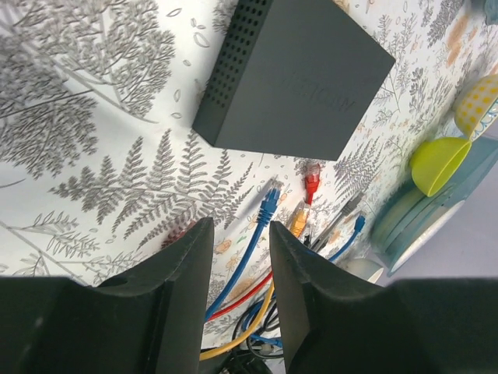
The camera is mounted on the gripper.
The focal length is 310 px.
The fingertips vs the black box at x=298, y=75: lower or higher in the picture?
Lower.
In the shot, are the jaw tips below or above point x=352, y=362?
Above.
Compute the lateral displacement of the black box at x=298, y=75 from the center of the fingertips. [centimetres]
3.5 cm to the right.
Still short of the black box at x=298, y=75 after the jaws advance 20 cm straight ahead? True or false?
False.
